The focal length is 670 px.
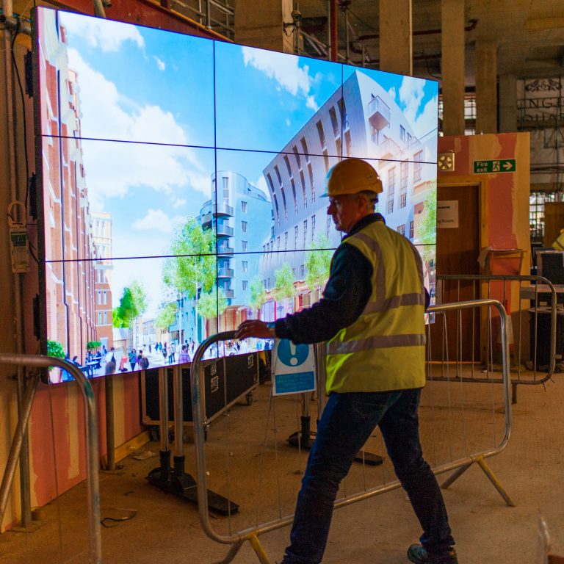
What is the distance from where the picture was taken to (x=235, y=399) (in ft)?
20.0

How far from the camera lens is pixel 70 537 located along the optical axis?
3.71 m

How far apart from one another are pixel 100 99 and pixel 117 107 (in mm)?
114

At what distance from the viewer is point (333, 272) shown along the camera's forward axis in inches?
108

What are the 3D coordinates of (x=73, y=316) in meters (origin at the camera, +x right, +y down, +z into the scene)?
(-1.12, 0.19, 3.59)

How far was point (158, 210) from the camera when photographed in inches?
155

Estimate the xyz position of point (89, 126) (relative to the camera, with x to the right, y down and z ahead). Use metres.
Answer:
(-1.03, -0.83, 3.60)

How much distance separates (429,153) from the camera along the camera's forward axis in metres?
5.88

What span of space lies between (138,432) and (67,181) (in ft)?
8.17

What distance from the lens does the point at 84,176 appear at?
142 inches

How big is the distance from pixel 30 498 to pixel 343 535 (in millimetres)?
1791

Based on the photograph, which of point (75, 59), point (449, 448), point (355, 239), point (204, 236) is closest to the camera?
point (355, 239)

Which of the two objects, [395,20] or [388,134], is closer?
[388,134]

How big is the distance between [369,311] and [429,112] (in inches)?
140

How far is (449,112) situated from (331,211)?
26.7ft

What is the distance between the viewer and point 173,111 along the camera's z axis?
398 cm

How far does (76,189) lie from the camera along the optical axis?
141 inches

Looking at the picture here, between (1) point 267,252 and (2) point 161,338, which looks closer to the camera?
(2) point 161,338

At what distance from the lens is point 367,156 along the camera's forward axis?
17.2ft

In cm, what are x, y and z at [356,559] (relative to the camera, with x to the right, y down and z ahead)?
(38, 141, 342)

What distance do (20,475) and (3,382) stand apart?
551 mm

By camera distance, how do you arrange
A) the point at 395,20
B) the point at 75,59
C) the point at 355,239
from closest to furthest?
the point at 355,239 → the point at 75,59 → the point at 395,20

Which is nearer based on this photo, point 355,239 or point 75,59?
point 355,239
